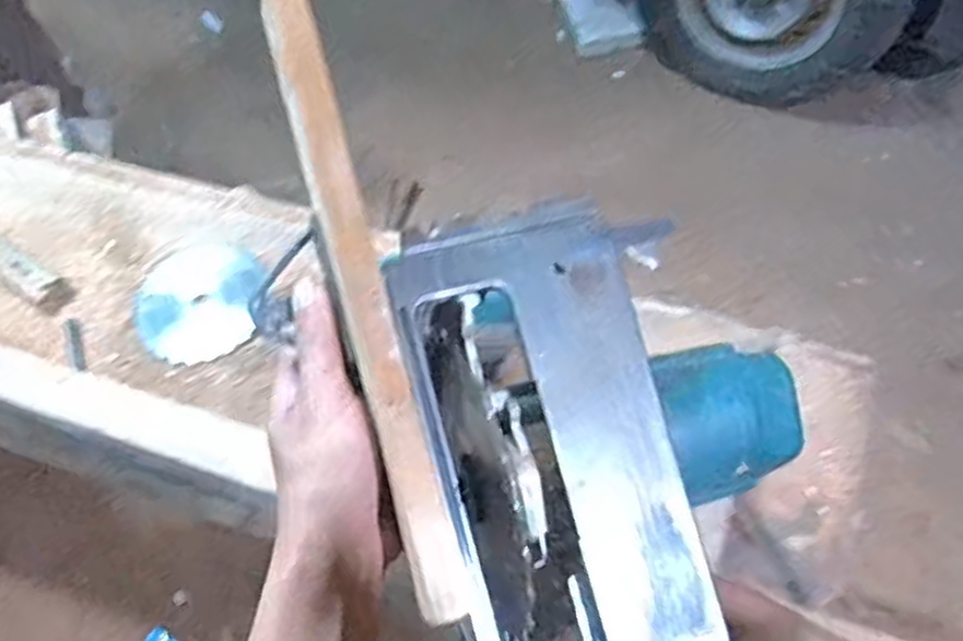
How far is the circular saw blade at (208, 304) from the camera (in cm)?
97.5
